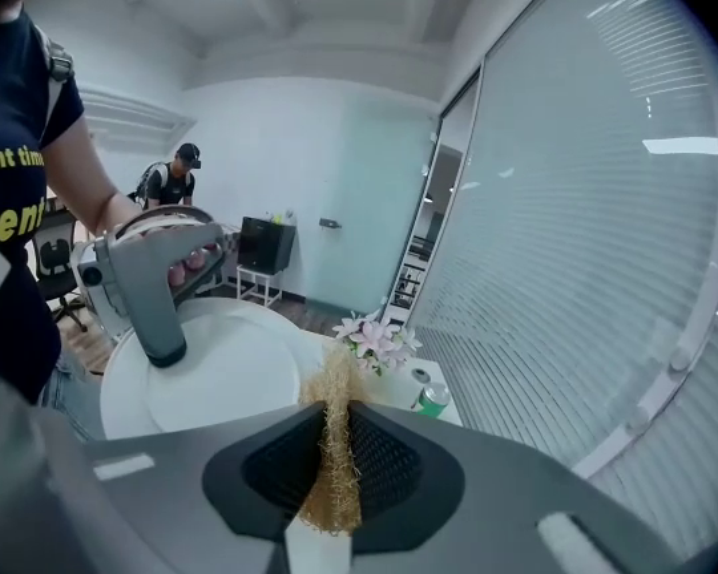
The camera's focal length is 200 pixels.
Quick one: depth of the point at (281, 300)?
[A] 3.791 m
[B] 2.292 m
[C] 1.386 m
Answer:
[B]
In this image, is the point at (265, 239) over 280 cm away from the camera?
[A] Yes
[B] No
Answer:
[B]
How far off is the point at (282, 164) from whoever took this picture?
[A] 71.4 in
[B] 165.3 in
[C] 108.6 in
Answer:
[A]
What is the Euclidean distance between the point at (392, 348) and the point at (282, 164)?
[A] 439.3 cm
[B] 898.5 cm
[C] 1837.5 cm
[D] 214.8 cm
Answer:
[D]
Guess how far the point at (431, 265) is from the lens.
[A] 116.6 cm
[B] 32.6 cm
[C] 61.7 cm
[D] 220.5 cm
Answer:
[A]
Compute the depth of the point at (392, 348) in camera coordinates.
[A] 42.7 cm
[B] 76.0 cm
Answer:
[A]
